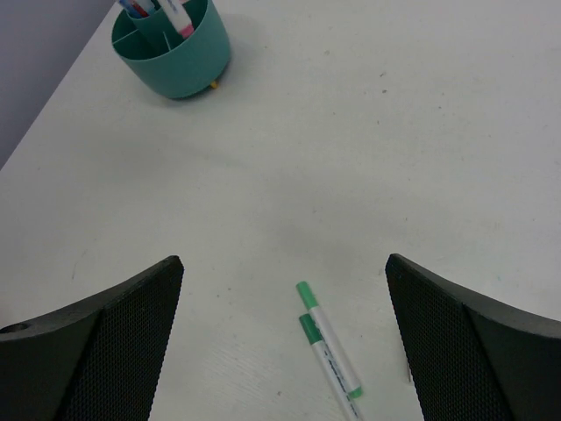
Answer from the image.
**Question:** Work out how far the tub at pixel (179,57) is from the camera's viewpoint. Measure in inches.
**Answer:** 17.4 inches

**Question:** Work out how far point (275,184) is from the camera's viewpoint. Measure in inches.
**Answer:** 17.0 inches

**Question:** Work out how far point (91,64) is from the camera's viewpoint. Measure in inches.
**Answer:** 24.5 inches

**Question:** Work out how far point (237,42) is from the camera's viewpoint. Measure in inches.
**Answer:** 21.4 inches

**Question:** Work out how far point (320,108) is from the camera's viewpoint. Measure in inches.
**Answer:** 18.0 inches

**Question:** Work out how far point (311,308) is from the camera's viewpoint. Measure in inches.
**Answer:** 14.3 inches

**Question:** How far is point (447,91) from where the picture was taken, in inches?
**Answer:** 16.4 inches

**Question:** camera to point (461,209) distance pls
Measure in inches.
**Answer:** 14.3 inches

